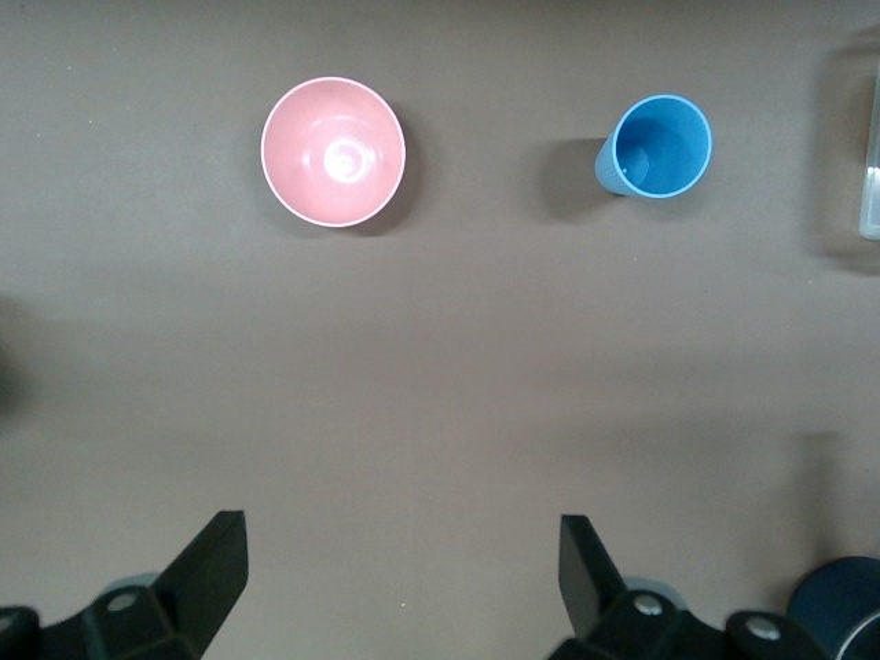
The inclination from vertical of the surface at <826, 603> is 6°.
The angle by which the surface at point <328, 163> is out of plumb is 79°.
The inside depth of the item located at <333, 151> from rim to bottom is 4.0 cm.
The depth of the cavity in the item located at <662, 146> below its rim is 9.9 cm.
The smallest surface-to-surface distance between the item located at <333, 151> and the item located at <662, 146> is 17.9 cm.
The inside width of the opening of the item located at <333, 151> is 12.6 cm.
